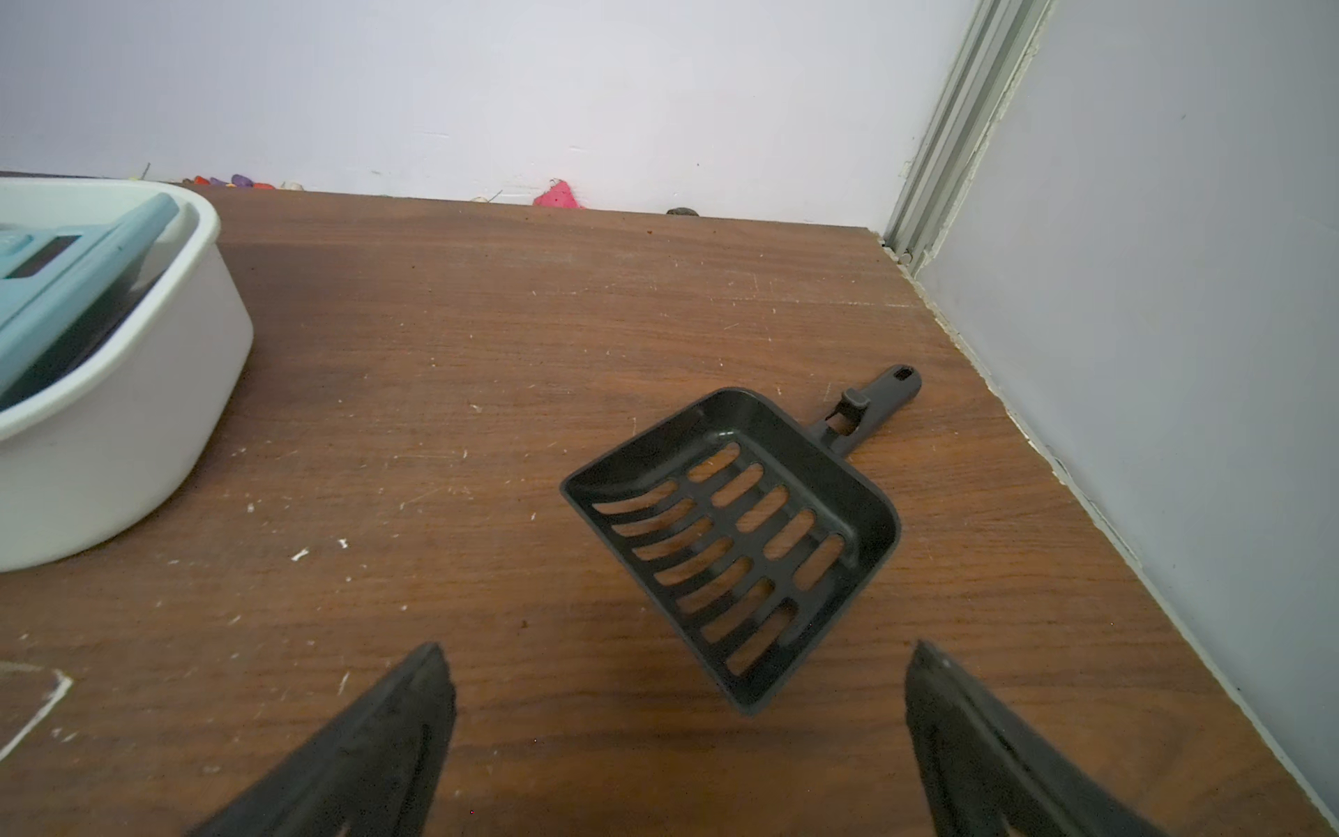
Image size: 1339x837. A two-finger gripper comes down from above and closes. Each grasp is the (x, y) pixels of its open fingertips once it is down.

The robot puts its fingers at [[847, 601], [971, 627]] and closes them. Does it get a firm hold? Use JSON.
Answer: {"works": false, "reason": "finger_hits_object"}

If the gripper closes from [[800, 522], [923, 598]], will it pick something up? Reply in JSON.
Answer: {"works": true}

